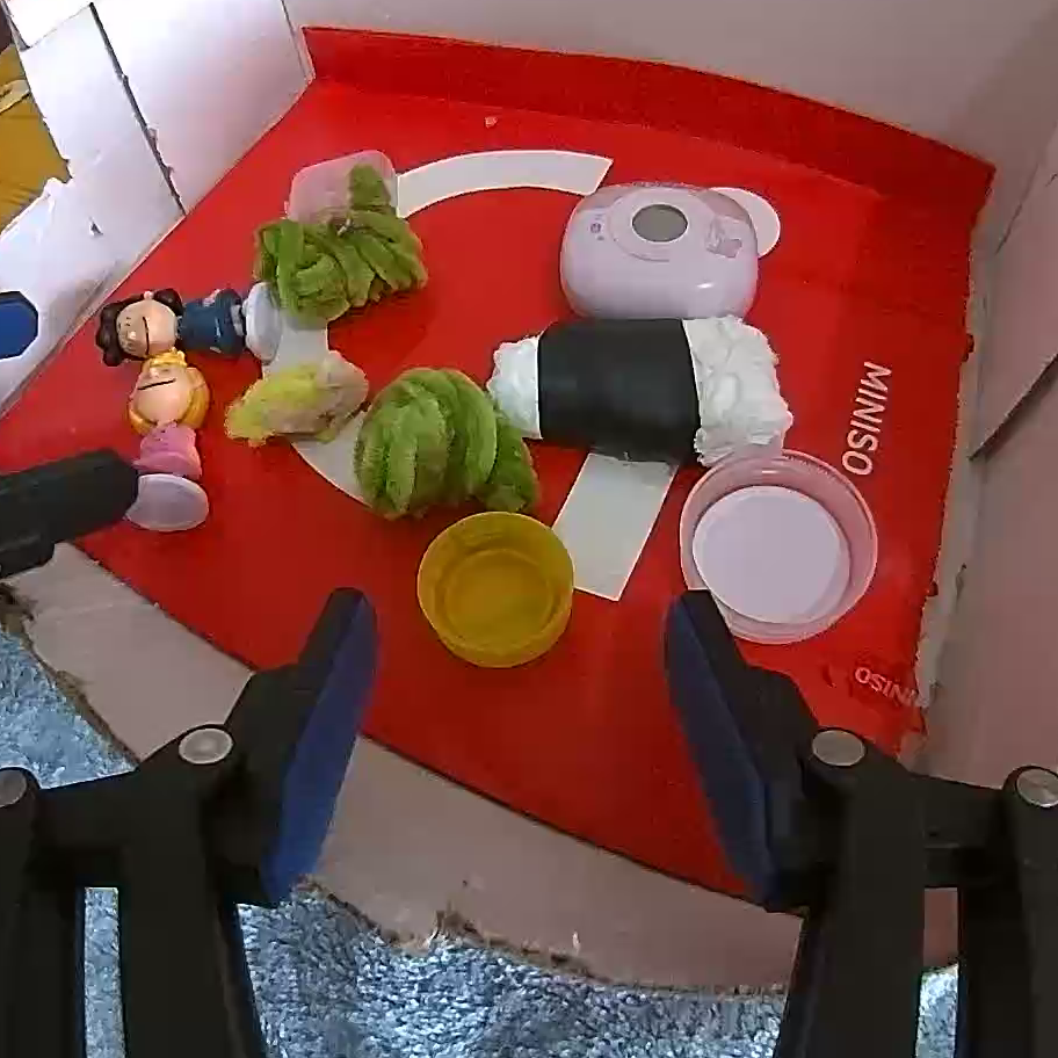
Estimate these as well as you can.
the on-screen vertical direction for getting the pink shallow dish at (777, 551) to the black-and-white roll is up
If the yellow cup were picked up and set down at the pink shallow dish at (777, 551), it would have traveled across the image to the right.
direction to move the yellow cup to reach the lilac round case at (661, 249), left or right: right
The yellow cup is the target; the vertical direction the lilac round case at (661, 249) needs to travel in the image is down.
